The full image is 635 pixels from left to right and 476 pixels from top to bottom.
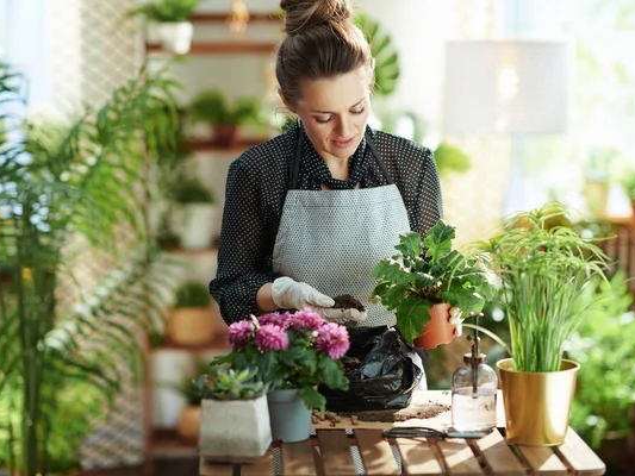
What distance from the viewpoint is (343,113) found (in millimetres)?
2265

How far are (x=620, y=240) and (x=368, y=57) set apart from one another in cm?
285

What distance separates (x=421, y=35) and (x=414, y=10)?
0.12 meters

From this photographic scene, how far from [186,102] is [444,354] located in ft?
6.20

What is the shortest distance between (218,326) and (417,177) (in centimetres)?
317

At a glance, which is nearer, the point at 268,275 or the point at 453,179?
the point at 268,275

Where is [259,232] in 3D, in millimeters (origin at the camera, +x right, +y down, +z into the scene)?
(-129, -12, 2471)

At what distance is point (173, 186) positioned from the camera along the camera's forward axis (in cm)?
513

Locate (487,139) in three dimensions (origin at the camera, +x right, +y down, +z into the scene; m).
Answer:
(0.76, -0.44, 4.98)

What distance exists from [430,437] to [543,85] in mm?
2472

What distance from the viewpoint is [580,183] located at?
509 centimetres

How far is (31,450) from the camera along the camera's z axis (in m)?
3.65

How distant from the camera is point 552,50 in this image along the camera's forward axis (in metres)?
4.18

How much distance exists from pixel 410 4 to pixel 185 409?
2170 millimetres

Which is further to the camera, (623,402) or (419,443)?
(623,402)

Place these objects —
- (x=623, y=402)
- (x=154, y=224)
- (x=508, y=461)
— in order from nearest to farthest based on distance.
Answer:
(x=508, y=461), (x=623, y=402), (x=154, y=224)

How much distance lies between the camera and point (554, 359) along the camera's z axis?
196 centimetres

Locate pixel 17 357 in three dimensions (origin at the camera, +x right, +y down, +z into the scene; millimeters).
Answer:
(-955, 381, 3561)

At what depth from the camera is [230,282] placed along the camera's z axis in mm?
2436

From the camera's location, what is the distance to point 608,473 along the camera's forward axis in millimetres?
4603

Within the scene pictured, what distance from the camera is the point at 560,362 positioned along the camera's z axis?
1986mm

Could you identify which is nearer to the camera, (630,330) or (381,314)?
(381,314)

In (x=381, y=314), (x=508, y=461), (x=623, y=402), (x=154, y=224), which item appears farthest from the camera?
(x=154, y=224)
